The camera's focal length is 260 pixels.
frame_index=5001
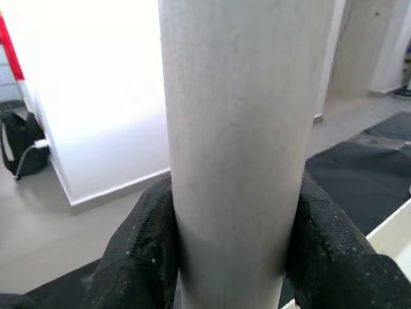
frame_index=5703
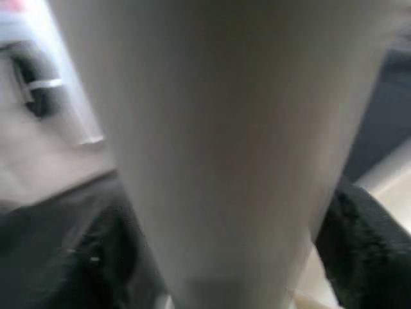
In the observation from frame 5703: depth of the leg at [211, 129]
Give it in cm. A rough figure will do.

5 cm

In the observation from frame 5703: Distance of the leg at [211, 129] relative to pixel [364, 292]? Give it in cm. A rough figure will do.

5 cm

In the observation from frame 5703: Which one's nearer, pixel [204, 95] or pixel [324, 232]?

pixel [204, 95]

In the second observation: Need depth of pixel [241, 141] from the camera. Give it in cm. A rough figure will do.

5 cm

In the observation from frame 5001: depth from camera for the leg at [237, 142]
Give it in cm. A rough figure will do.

5 cm

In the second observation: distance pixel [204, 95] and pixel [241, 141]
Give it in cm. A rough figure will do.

1 cm

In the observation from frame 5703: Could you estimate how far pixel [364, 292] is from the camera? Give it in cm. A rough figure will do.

6 cm

